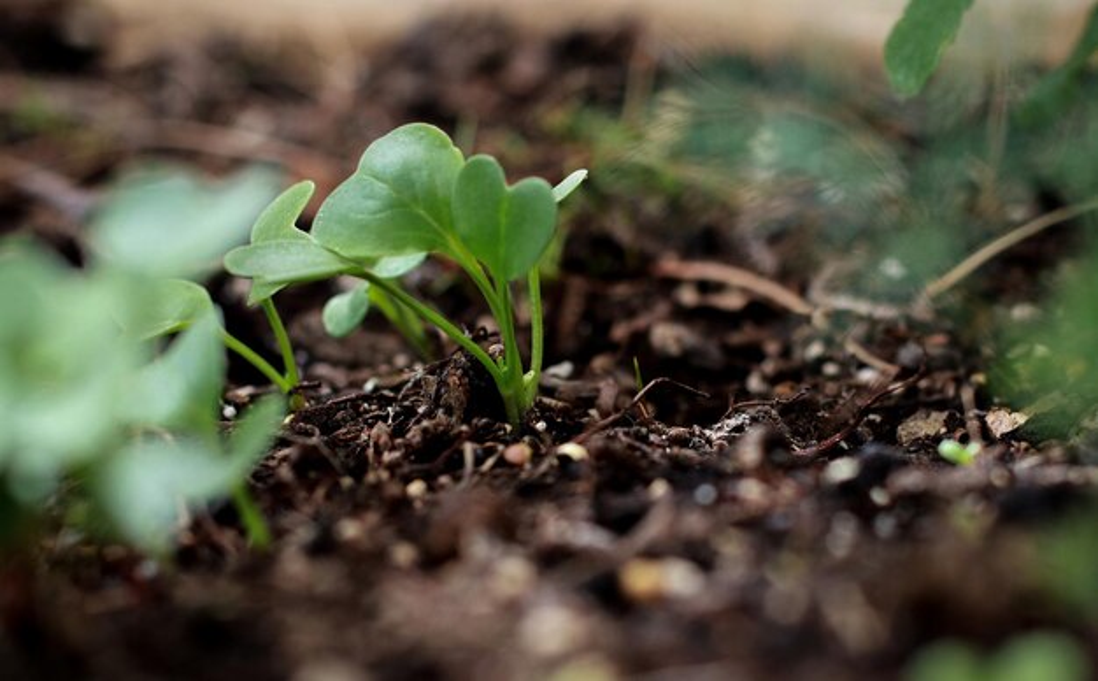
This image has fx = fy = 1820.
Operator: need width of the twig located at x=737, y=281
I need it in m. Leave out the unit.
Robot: 0.004
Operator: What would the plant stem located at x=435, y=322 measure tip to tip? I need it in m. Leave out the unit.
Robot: 0.026
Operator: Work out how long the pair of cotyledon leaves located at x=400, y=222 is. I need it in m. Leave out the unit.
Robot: 0.052
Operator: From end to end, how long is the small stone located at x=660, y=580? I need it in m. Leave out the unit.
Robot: 0.010
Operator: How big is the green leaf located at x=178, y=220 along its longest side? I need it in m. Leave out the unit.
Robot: 0.023
